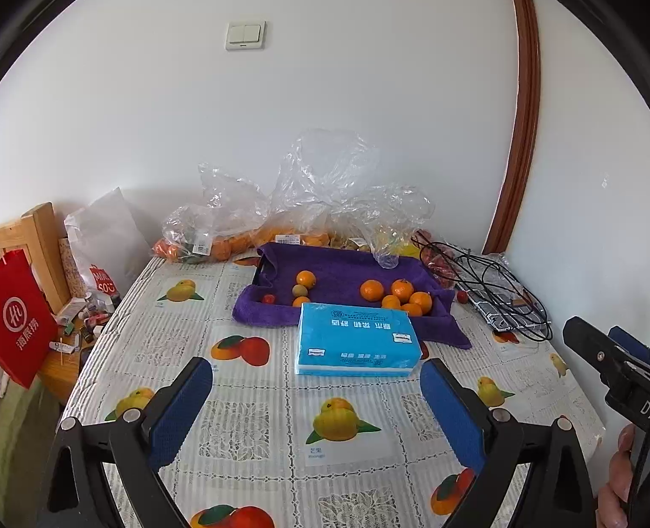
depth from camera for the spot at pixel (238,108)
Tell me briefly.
Close to 50.6 cm.

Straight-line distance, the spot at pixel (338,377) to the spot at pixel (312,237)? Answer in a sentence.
It comes to 32.3 cm.

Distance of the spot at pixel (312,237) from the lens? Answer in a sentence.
The camera is 56.3 cm from the spot at pixel (312,237).

